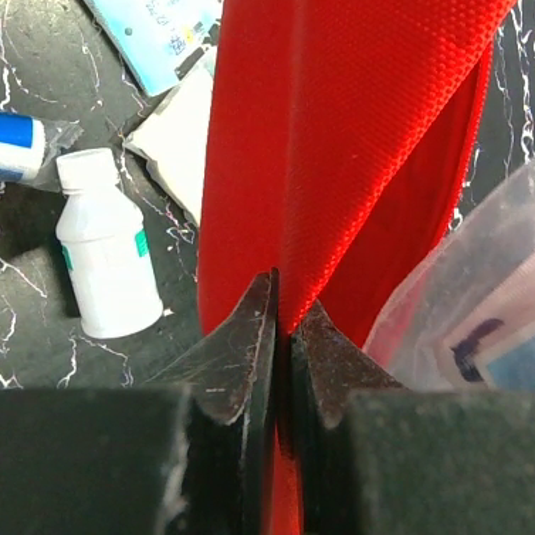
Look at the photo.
the white bottle longest visible dimension: 100 mm
the white bottle width, estimated: 43 mm
camera range to the white bottle: 287 mm
